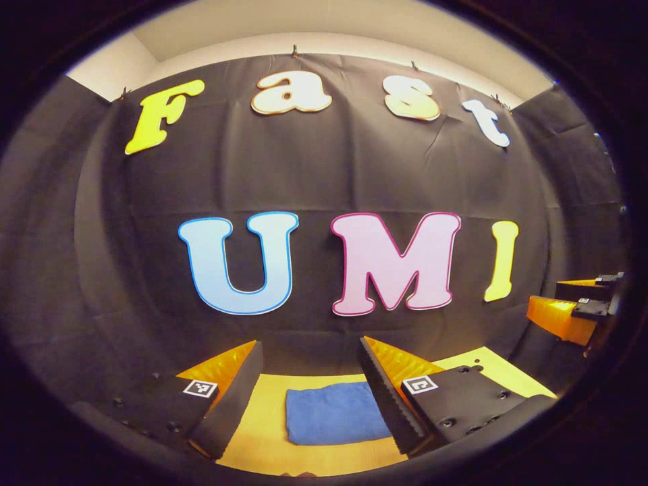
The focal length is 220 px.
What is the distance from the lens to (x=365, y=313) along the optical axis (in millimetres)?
551

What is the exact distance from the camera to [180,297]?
541 millimetres

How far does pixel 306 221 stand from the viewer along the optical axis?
0.513 metres

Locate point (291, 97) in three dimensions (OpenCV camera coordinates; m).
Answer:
(-0.079, -0.473, 0.480)

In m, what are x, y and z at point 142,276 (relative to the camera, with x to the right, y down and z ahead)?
(-0.604, 0.123, 0.527)

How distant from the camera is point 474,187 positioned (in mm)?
489

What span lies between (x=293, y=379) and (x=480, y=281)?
709 mm

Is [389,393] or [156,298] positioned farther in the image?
[156,298]

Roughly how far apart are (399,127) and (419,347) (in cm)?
75.2

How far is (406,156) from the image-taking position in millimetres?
499

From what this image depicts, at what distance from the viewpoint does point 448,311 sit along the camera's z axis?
1.790 ft

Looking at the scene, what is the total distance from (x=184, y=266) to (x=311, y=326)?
41.4cm

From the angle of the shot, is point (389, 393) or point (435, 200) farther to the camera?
point (435, 200)

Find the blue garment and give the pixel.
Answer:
(333, 413)

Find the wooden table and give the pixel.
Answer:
(265, 432)

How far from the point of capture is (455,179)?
1.645ft

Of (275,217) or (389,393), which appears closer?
(389,393)

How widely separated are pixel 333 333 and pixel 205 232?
0.477 m

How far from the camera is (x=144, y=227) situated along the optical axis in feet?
1.657
